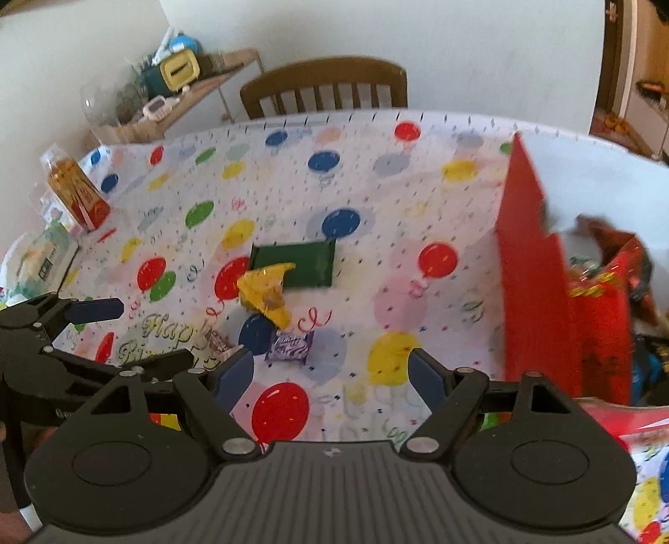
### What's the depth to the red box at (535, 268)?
approximately 15.7 centimetres

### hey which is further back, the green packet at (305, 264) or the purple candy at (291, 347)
the green packet

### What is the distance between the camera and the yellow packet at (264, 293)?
approximately 22.9 centimetres

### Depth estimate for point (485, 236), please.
approximately 26.7 centimetres

